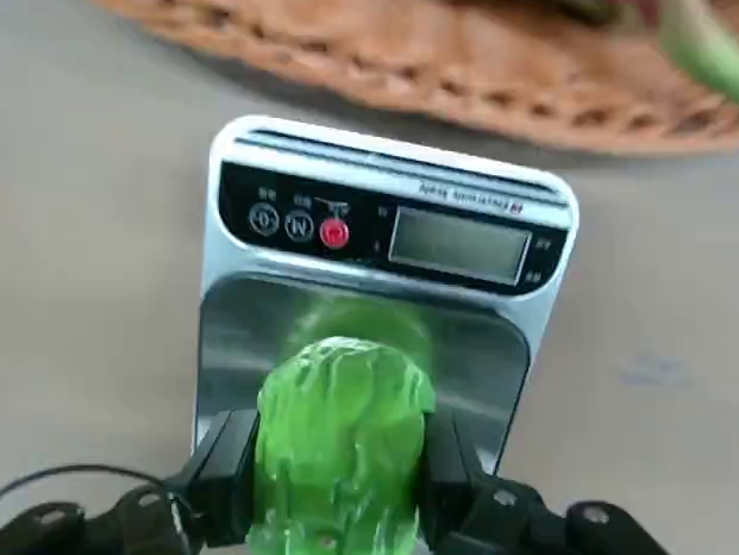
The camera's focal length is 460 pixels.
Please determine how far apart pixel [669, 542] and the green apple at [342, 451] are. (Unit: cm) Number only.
25
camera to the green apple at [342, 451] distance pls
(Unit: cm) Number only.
11
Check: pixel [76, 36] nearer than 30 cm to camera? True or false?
true
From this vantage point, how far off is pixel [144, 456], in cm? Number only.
25
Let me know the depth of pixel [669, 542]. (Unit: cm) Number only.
25
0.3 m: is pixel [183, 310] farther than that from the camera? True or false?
false
